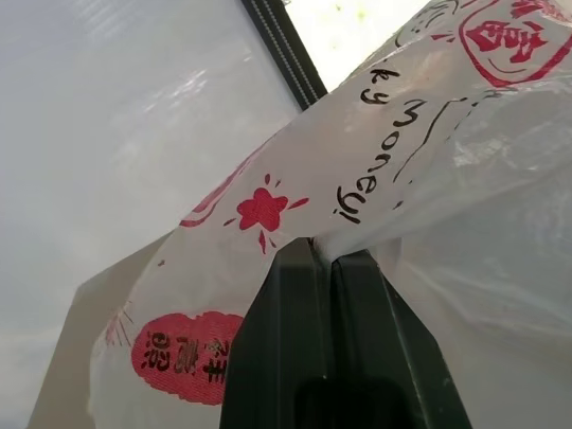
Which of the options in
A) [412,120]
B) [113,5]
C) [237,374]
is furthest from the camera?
[113,5]

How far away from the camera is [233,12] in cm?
62.8

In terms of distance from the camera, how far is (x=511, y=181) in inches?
4.41

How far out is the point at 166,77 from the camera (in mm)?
649

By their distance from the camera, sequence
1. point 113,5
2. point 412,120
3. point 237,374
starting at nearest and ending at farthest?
point 237,374
point 412,120
point 113,5

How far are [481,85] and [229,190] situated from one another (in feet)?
0.279

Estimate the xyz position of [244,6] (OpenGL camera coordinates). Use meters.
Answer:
(-0.063, 0.313, -0.630)

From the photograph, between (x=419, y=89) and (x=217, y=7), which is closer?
(x=419, y=89)

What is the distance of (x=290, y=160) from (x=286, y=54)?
61.5 cm

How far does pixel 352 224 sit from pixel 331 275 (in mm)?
26

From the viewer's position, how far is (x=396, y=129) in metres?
0.121

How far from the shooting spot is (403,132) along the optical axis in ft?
0.392

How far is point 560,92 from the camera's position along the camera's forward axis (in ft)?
0.396

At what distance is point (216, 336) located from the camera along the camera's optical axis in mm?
122

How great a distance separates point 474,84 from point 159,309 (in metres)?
0.121

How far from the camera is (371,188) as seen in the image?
11.1 cm

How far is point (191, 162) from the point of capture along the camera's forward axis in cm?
70.6

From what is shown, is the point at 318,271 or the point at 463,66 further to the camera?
the point at 463,66

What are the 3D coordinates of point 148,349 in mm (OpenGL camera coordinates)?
(-44, -43, -132)

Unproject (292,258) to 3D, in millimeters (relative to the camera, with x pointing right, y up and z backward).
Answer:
(1, -9, -83)

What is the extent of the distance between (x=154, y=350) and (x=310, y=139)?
8.3cm

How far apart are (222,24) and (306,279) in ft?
2.101

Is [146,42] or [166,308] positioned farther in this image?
[146,42]
